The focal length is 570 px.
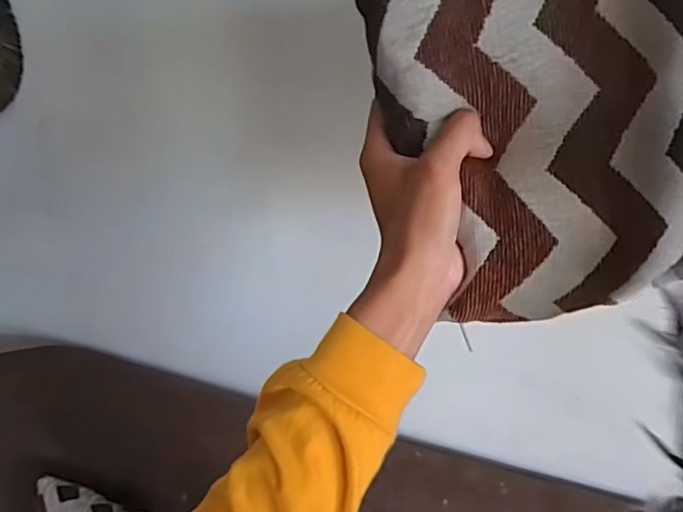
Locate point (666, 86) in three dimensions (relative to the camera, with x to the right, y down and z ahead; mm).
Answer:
(183, -95, 305)

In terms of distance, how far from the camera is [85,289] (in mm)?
1577

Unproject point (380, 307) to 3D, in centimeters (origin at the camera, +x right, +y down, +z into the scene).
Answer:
(2.4, 3.0, 33.6)

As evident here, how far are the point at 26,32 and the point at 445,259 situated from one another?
2.916 feet

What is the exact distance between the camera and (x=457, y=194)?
0.33 meters

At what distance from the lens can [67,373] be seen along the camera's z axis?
1.17 m

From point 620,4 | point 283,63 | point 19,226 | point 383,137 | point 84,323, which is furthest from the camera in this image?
point 84,323

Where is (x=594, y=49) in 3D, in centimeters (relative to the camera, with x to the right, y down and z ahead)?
(13.9, -11.3, 29.8)

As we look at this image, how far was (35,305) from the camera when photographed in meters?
1.51

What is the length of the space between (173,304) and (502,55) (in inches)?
58.16

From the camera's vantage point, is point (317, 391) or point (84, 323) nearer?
point (317, 391)

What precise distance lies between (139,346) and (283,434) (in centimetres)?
158.3

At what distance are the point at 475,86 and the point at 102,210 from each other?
130.5 centimetres

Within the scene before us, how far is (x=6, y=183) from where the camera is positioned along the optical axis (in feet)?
4.09

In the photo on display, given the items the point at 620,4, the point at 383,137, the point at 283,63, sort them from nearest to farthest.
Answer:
the point at 620,4 < the point at 383,137 < the point at 283,63

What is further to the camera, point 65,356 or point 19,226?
point 19,226

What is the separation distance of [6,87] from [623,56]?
38.53 inches

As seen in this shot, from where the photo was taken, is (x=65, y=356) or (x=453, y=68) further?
(x=65, y=356)

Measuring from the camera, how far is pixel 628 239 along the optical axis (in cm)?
32.1

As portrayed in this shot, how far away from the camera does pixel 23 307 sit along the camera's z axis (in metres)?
1.49

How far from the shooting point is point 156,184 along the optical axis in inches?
57.05

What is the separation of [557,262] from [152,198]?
50.75 inches

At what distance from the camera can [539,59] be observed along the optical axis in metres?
0.30
